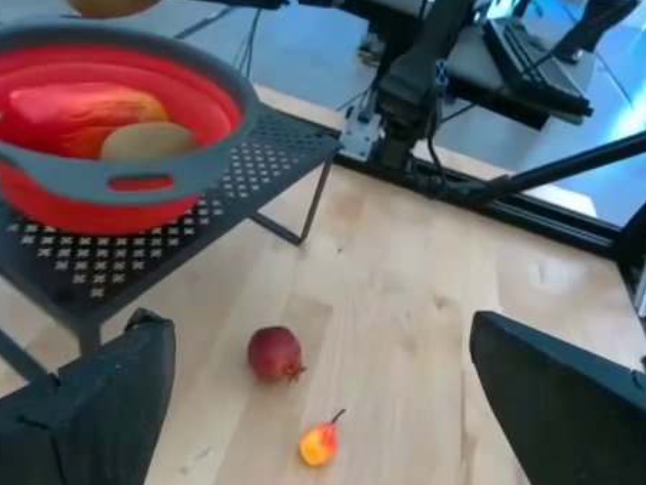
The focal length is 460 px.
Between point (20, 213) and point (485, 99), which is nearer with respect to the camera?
point (20, 213)

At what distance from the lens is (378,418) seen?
1.331 feet

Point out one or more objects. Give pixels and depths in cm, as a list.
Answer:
- elongated red-orange fruit (83, 106): 29.6 cm

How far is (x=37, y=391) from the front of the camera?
0.212 feet

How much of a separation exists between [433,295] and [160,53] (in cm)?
38.2

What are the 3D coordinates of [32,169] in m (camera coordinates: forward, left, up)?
(0.207, 0.138, 0.035)

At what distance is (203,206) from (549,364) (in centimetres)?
29.2

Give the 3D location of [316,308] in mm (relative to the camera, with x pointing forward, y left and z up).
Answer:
(483, 8, -68)

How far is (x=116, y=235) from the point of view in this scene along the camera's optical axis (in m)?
0.29

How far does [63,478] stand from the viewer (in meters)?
0.06

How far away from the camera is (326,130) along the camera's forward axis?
29.55 inches

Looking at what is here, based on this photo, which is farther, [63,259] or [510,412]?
[63,259]

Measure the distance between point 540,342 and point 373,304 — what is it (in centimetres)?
42.4

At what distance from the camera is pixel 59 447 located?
0.06 m

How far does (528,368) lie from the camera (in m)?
0.09

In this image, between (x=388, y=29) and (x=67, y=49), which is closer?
(x=67, y=49)

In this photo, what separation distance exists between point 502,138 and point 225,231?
3.19 meters

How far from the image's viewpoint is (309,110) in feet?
2.71
